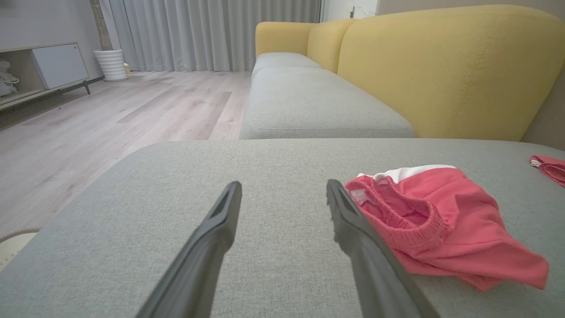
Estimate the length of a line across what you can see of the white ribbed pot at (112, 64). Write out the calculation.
Real size ≈ 28.3 cm
Endpoints: (100, 67), (123, 62)
Size in pixels = sqrt((123 - 100)^2 + (67 - 62)^2) = 24 px
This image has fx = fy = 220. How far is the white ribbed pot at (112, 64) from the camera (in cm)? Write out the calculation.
Depth = focal length * real size / size in pixels = 220 * 28.3 / 24 = 259.4 cm
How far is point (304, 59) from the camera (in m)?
2.046
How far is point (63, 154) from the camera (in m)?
1.135
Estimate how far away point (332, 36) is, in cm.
160.1
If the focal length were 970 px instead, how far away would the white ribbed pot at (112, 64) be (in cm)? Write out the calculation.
Depth = focal length * real size / size in pixels = 970 * 28.3 / 24 = 1143.8 cm
